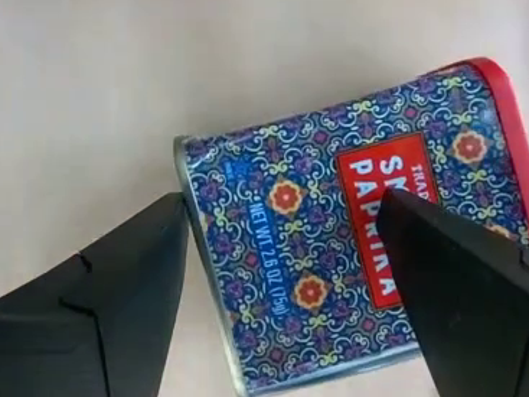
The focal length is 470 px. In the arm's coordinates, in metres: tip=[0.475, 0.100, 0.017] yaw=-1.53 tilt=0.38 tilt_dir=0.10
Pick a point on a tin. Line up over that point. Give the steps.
Tin: pixel (369, 227)
Where the gripper would land: (296, 215)
Gap right in the picture: about 0.015 m
Gap up in the picture: about -0.002 m
Picture right, in the arm's axes = (cos(yaw), sin(yaw)) = (cos(-1.53), sin(-1.53)) = (0.041, -0.999)
Picture up, in the arm's axes = (-sin(yaw), cos(yaw)) = (0.999, 0.041)
Move = gap right * picture right + gap up * picture up = 0.015 * (0.041, -0.999) + (-0.002) * (0.999, 0.041) = (-0.001, -0.015) m
Goal = tip + move = (0.475, 0.100) + (-0.001, -0.015) = (0.474, 0.085) m
Distance to move = sqrt((-0.001)^2 + (-0.015)^2) = 0.015 m
Already lined up (within 0.02 m)? 0.015 < 0.02, so yes
